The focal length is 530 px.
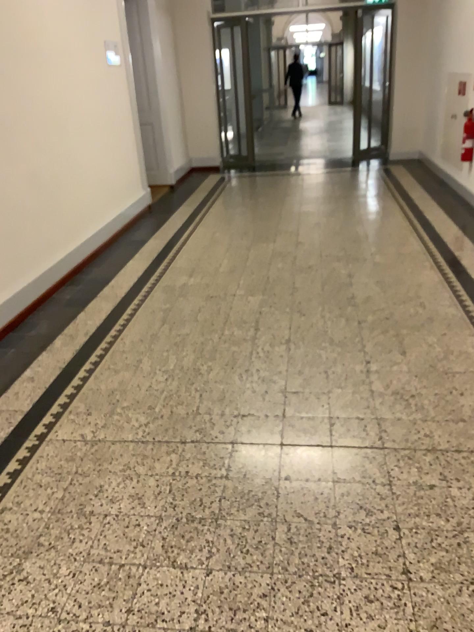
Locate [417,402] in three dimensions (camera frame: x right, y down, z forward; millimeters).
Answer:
(806, 397, 2373)

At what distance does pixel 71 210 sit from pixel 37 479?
2.67 m

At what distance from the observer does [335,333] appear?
3.05 meters

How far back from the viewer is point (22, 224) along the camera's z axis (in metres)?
3.51

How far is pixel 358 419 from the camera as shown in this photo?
2.29 m

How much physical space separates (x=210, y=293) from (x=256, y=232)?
144 cm

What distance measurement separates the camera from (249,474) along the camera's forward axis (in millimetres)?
2020

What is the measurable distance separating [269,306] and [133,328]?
88 centimetres

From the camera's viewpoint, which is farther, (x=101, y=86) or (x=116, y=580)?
(x=101, y=86)

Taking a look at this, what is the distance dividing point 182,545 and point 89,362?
1.43m

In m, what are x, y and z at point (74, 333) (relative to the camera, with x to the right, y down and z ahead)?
(-1.02, 0.12, 3.27)

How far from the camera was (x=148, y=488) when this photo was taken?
1.98 m

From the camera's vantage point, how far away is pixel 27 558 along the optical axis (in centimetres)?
173

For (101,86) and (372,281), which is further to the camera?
(101,86)

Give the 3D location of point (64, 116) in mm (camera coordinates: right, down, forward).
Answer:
(-1359, -1550, 4129)

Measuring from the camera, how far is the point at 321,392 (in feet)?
8.19

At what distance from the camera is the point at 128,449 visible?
2.20m

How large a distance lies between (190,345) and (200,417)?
2.32 ft

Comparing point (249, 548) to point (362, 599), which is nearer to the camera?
point (362, 599)

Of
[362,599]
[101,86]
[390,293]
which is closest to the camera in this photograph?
[362,599]

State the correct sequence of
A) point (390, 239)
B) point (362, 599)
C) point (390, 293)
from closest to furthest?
1. point (362, 599)
2. point (390, 293)
3. point (390, 239)

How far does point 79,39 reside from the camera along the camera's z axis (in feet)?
14.7

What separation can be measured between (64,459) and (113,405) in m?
0.40
